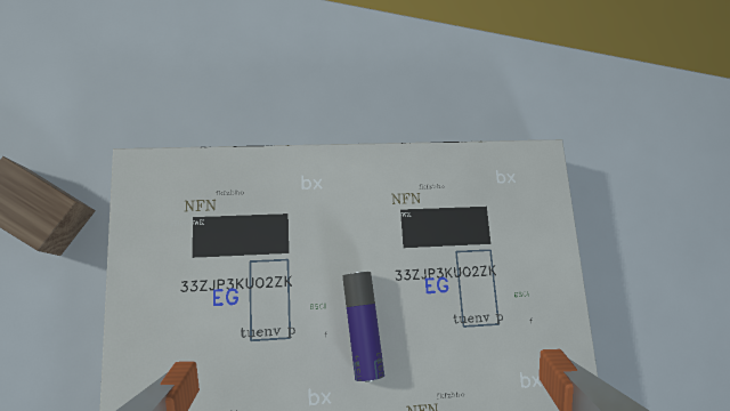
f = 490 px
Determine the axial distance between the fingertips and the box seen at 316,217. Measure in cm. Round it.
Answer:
Around 12 centimetres
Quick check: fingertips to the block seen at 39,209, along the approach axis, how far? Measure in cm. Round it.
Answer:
Around 12 centimetres
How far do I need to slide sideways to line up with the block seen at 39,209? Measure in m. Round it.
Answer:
0.16 metres left
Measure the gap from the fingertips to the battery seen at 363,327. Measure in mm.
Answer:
Around 96 millimetres
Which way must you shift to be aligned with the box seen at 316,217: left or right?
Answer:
Left
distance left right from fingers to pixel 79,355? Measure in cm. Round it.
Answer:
15 centimetres left
